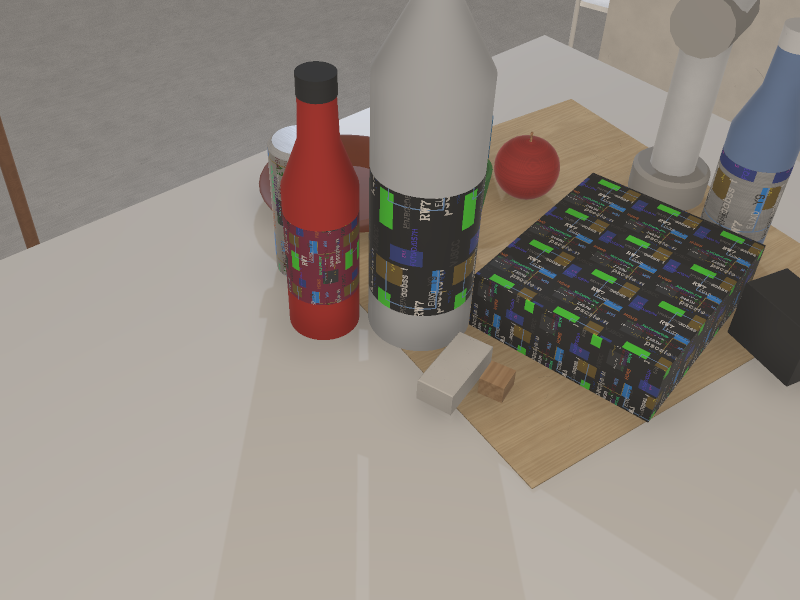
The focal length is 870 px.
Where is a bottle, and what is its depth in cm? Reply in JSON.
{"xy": [320, 212], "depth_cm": 64.7}
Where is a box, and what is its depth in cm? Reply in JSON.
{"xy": [454, 373], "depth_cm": 67.9}
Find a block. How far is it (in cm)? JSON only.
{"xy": [496, 381], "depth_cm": 68.2}
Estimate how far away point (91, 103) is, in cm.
248.7
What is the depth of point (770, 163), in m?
0.729
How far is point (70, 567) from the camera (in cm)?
57.2
